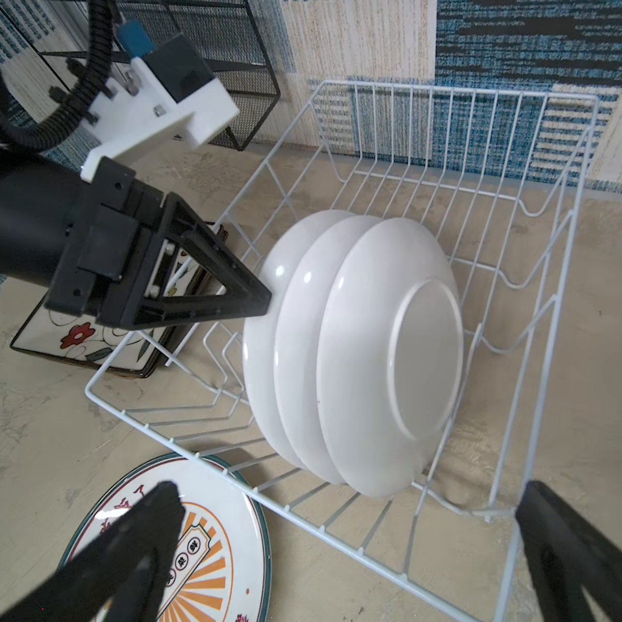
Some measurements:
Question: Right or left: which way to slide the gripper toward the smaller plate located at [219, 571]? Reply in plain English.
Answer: Left, as far as I can tell.

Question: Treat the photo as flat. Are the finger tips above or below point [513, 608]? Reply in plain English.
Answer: In the photo, the finger tips are above point [513, 608].

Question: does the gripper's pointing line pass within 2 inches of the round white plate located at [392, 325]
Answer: yes

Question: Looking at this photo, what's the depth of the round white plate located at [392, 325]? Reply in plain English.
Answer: 9.1 inches or so.

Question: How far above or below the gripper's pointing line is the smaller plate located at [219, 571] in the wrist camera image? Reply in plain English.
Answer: 9.3 inches down.

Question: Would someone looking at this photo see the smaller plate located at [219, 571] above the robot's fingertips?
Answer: No.

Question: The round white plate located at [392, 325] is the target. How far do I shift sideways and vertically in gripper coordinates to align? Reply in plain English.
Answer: You'd move 1.2 inches right and 1.0 inches down.

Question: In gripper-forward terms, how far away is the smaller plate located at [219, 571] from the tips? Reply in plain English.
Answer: Estimated 4.4 inches.

